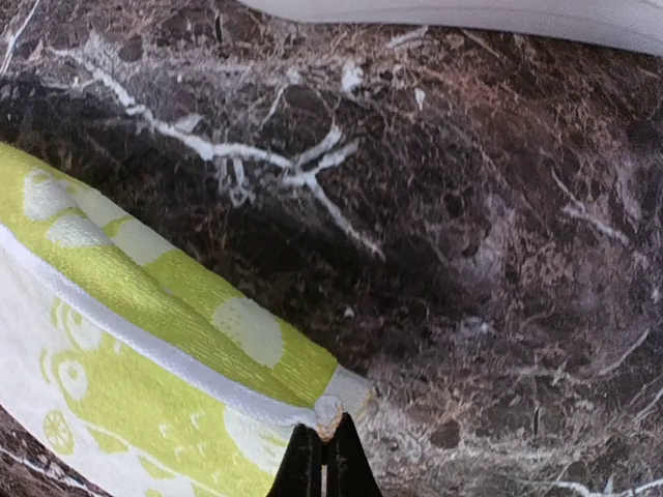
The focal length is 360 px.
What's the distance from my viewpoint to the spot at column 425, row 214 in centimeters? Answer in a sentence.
The camera is 14.1 cm from the spot at column 425, row 214.
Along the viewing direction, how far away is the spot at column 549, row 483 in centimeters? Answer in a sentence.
The camera is 14.4 cm from the spot at column 549, row 483.
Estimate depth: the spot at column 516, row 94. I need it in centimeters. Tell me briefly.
Close to 13.5 cm.
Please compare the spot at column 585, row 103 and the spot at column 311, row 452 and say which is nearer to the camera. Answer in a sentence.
The closer one is the spot at column 311, row 452.
